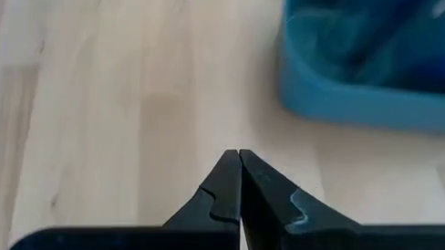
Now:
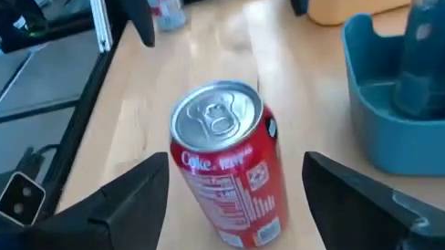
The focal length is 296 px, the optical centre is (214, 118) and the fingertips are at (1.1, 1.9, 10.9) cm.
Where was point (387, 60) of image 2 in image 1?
out of view
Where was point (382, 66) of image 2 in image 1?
out of view
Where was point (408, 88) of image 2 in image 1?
[339, 28]
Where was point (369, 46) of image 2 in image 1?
out of view
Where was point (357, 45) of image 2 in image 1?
out of view
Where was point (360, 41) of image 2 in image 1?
out of view
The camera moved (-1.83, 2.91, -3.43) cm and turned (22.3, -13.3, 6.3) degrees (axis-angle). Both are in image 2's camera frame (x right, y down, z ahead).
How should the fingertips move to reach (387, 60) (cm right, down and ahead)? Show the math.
In image 1: out of view, so can't triangulate
Depth ≈ 29.5 cm
Right of the camera ≈ 17.4 cm
Down from the camera ≈ -5.8 cm
From the fingertips = (right, down, depth) − fingertips = (17.4, -5.8, 29.5) − (1.1, 1.9, 10.9) = (16.3, -7.7, 18.6) cm
If I closed now, would that point be between the fingertips? no
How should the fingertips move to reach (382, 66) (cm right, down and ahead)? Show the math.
In image 1: out of view, so can't triangulate
Depth ≈ 29.9 cm
Right of the camera ≈ 17.2 cm
Down from the camera ≈ -5.3 cm
From the fingertips = (right, down, depth) − fingertips = (17.2, -5.3, 29.9) − (1.1, 1.9, 10.9) = (16.1, -7.2, 19.0) cm
If I closed now, would that point be between the fingertips? no
